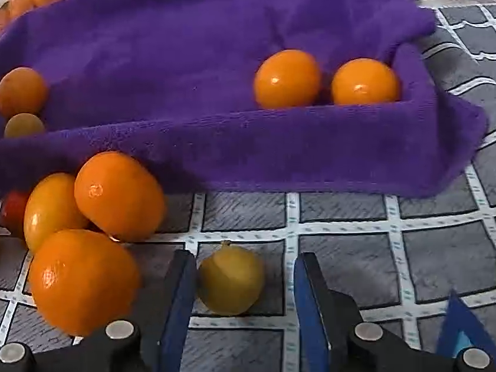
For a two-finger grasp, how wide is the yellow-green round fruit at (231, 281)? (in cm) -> The yellow-green round fruit at (231, 281): about 2.3 cm.
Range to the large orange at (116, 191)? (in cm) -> 13.5 cm or so.
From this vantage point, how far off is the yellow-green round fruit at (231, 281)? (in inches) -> Roughly 4.1 in.
